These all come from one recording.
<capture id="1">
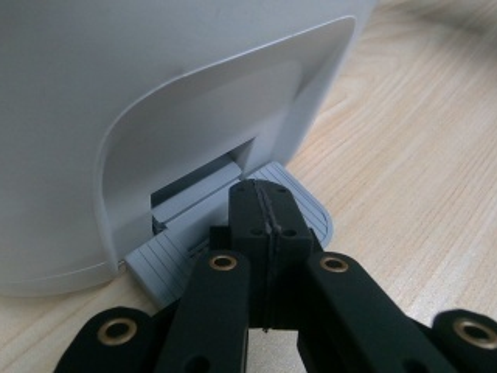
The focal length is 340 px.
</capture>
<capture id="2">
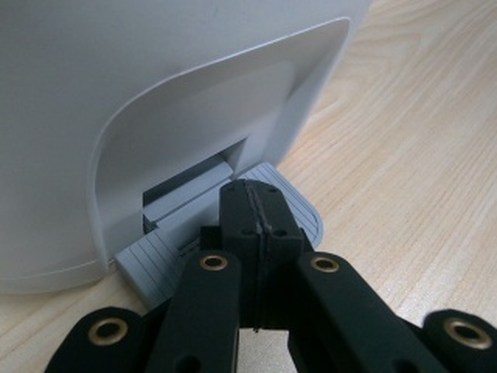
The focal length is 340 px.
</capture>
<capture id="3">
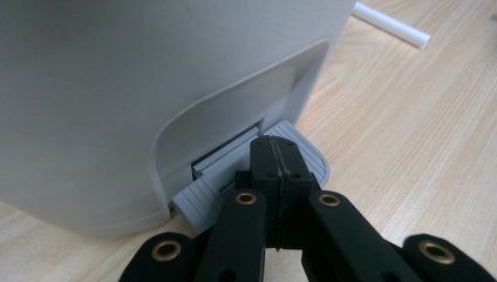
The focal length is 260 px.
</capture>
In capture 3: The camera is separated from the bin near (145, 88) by 4.9 centimetres.
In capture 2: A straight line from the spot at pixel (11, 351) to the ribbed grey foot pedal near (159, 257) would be 4.9 centimetres long.
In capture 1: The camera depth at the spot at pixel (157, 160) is 7.7 centimetres.
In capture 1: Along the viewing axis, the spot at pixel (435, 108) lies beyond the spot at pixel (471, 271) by 6.6 centimetres.
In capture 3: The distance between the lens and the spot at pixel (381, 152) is 15.6 centimetres.
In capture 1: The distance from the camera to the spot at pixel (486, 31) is 28.3 centimetres.
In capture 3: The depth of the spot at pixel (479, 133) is 17.5 centimetres.
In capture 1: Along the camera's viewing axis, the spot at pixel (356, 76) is 20.7 centimetres out.
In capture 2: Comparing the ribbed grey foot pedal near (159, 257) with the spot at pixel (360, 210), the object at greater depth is the spot at pixel (360, 210).
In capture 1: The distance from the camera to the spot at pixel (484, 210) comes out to 15.8 centimetres.
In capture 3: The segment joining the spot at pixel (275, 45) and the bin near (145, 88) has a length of 3.3 centimetres.
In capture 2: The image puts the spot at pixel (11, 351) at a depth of 8.7 centimetres.
